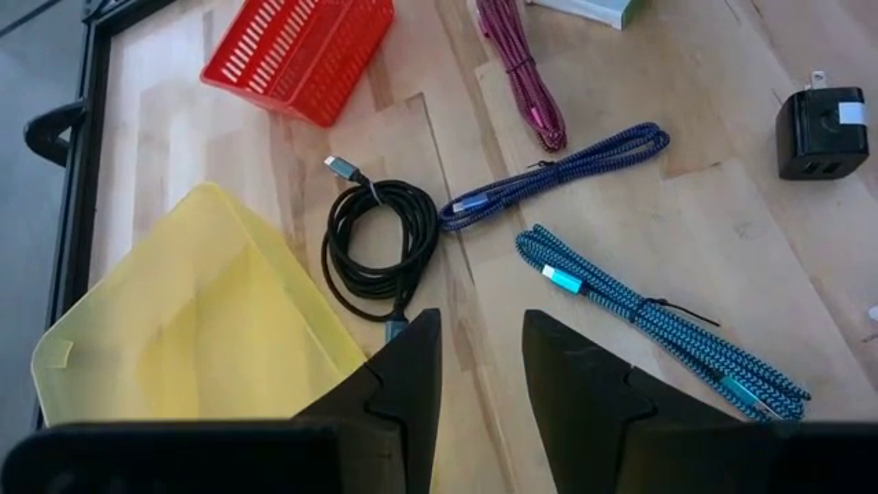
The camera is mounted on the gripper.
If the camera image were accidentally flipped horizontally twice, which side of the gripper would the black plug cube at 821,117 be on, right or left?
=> right
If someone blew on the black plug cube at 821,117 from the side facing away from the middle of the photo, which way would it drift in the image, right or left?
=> left
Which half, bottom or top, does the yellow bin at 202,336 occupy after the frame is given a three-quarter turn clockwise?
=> bottom
